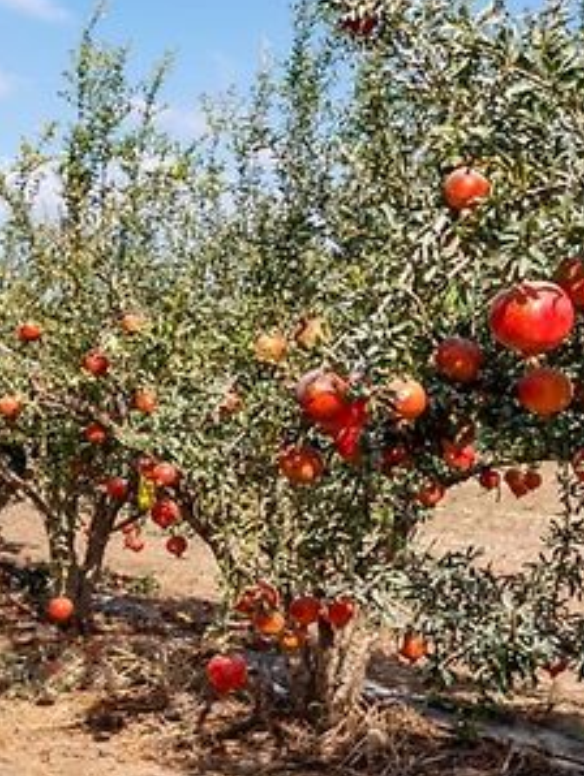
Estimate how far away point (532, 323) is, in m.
2.838
